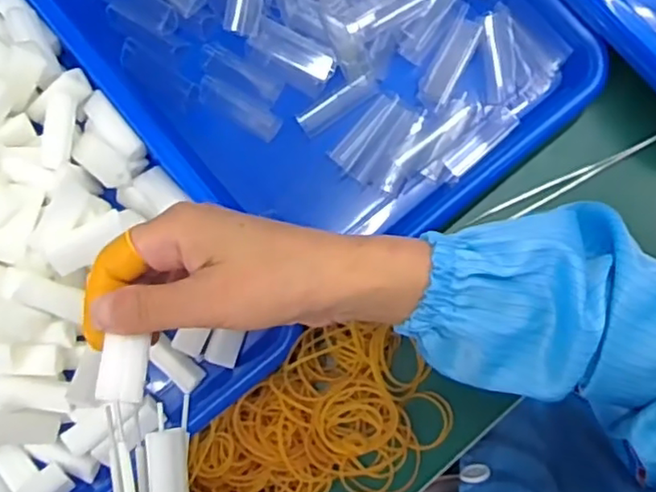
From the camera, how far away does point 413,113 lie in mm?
390

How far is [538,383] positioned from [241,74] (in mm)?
258

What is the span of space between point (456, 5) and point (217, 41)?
0.500 feet

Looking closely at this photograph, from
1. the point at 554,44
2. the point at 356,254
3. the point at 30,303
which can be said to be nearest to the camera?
the point at 356,254

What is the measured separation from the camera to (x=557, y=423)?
47.6 cm

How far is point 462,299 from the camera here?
0.904 ft

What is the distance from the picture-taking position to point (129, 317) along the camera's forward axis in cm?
27.6

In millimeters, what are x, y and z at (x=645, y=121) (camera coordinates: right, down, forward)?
(198, -77, 392)

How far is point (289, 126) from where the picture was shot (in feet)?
1.312

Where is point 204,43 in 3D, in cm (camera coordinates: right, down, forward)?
(-8.0, -13.0, 40.5)

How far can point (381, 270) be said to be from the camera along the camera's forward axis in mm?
267

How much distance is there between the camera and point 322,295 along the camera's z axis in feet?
0.869

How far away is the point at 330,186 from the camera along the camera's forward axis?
0.392m

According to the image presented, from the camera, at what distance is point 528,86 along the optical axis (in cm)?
39.0

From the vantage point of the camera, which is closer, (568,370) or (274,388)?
(568,370)

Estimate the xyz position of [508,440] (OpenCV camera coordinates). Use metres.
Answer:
(0.130, 0.141, 0.445)

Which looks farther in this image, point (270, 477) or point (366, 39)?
point (366, 39)

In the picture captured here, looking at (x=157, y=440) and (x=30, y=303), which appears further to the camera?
(x=30, y=303)

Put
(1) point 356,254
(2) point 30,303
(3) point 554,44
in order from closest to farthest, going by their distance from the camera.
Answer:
1. (1) point 356,254
2. (2) point 30,303
3. (3) point 554,44

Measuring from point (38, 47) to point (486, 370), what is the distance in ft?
1.042

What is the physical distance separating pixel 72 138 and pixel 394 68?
20.4cm

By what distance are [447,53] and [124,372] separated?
0.879 ft

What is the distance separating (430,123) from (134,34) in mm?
199
